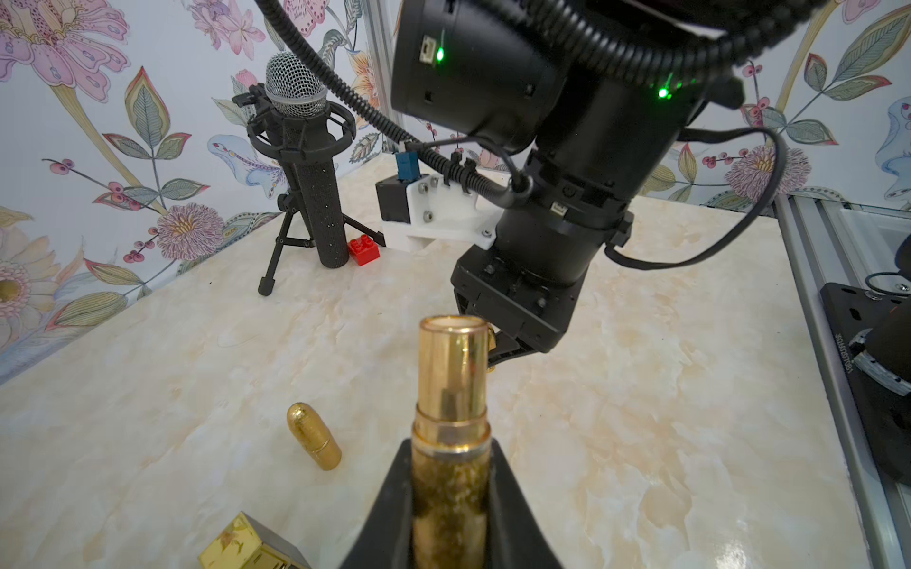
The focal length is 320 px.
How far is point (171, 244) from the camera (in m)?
0.469
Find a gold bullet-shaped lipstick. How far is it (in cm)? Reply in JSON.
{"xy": [450, 431], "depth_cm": 7.3}
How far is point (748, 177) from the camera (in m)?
0.493
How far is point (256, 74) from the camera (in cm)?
50.9
